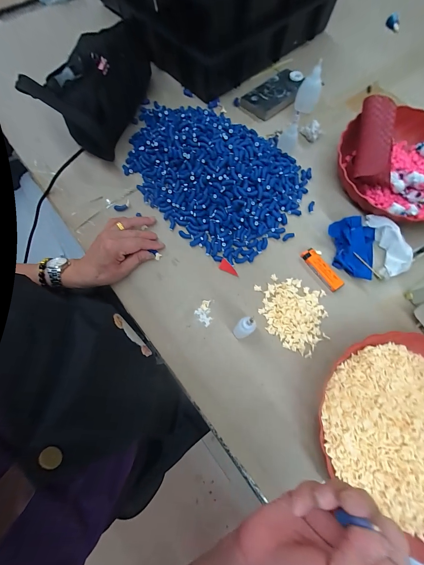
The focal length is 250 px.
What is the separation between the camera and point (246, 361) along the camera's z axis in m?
0.376

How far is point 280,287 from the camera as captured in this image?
0.405 meters

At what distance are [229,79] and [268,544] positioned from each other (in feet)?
2.353

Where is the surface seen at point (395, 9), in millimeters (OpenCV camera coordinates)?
(446, -665, 609)

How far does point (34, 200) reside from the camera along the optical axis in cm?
76.1

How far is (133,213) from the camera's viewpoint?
436 millimetres

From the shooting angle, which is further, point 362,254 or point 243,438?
point 362,254

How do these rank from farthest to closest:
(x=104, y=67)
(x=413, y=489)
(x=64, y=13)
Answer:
(x=64, y=13) → (x=104, y=67) → (x=413, y=489)

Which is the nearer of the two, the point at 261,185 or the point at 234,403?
the point at 234,403

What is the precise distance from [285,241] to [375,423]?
11.61 inches

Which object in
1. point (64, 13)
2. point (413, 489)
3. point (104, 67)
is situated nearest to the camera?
point (413, 489)

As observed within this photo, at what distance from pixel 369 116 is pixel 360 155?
0.218 feet

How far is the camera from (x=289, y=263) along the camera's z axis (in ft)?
1.384

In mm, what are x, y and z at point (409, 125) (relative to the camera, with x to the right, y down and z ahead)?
(380, -302, 481)

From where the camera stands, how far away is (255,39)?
0.488 metres

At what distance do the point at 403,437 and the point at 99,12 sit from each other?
1.068m

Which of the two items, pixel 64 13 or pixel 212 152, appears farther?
pixel 64 13

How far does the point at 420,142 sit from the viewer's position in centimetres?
49.3

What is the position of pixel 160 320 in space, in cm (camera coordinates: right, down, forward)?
(-8.2, 6.1, 39.5)

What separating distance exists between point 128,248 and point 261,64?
519 mm

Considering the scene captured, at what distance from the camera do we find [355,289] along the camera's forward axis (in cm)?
41.2

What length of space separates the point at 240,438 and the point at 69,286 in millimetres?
338

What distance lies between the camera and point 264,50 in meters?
0.520
